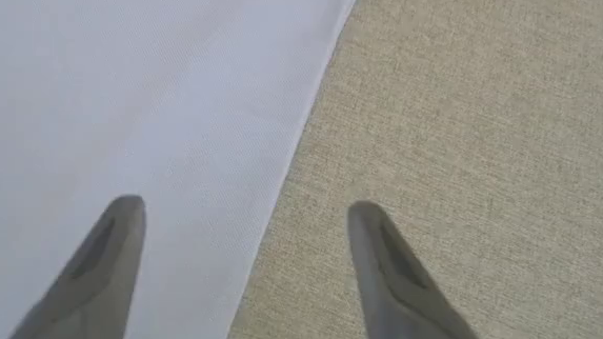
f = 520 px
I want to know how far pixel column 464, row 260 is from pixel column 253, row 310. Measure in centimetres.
9.1 centimetres.
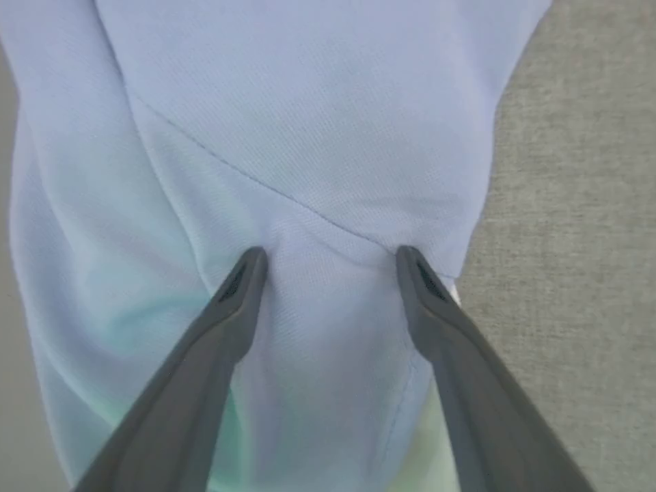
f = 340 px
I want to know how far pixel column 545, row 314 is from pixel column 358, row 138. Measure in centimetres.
7.9 centimetres.
